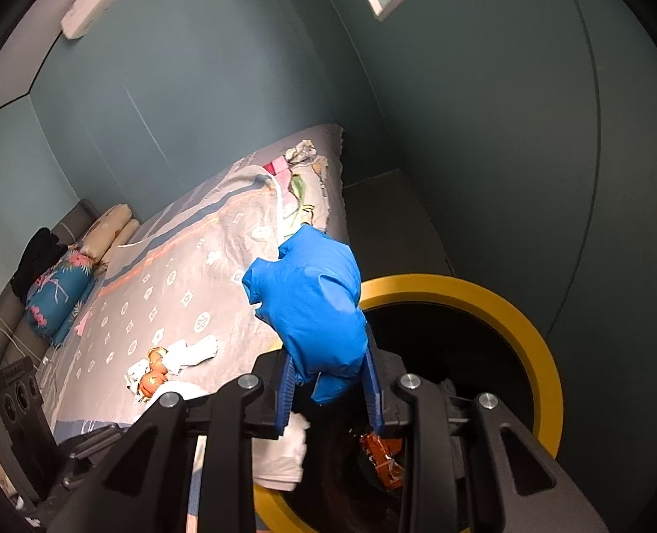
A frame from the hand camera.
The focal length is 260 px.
Find the depth of the point at (315,303).
3.5 inches
Any idea how far the surface at (434,229) is from the point at (315,303)?
43.6 inches
Is the surface at (495,181) more remote from the camera than the surface at (478,255)? Return a boolean.
false
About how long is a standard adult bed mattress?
About 2 metres
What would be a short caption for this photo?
Gripper holding crumpled blue item in a bedroom
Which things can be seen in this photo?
A black gripper, a crumpled blue item, a yellow-rimmed dark bin, a bed with a patterned cover, pillows and some crumpled white items.
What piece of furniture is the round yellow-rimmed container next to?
A bed
